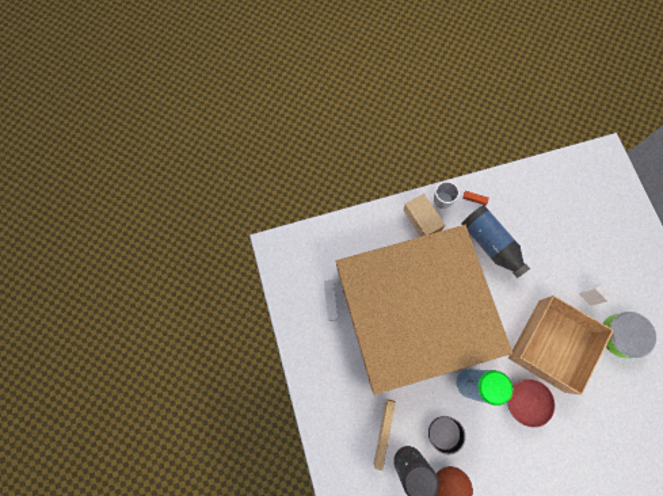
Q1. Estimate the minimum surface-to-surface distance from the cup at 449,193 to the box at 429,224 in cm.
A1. 1.4cm.

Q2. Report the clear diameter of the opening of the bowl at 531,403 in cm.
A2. 8.0cm.

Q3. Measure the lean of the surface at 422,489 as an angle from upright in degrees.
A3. 90°.

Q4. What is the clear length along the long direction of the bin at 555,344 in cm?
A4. 12.8cm.

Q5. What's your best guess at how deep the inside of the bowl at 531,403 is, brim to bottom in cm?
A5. 2.2cm.

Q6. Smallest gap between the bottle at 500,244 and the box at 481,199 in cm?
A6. 2.1cm.

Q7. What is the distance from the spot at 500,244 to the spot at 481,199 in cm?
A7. 11.9cm.

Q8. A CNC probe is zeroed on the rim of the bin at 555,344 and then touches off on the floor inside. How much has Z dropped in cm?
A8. 5.3cm.

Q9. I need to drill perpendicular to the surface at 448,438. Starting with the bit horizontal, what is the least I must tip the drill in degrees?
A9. 89°.

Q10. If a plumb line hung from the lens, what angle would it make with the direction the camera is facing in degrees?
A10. 18°.

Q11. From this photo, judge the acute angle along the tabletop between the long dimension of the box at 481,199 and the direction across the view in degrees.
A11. 19°.

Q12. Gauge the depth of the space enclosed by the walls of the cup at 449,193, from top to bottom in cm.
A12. 3.7cm.

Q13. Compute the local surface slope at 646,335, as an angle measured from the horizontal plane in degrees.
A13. 0°.

